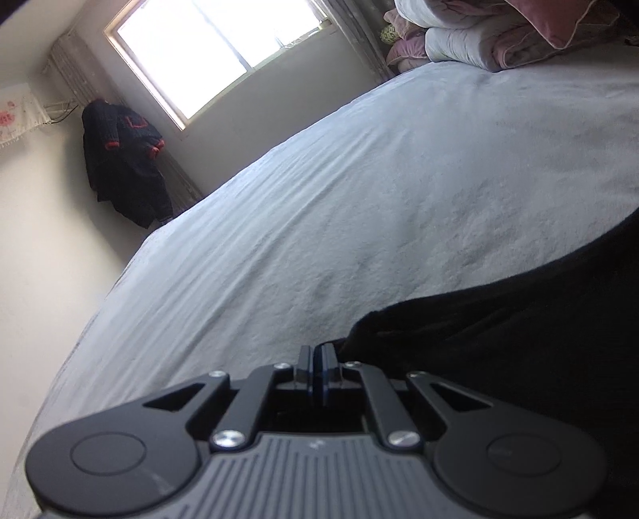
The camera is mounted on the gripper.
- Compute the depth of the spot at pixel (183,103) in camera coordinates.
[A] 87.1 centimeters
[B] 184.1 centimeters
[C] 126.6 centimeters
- B
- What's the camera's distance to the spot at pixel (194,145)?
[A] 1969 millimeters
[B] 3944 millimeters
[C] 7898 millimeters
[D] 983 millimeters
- A
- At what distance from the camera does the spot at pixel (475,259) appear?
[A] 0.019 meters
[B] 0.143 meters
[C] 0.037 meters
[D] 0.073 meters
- B
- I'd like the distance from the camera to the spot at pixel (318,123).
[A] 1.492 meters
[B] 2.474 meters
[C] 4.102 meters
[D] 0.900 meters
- D
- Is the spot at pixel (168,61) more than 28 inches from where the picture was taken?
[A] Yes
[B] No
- A
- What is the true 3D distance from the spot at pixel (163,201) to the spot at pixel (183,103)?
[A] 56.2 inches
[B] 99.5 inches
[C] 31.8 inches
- C
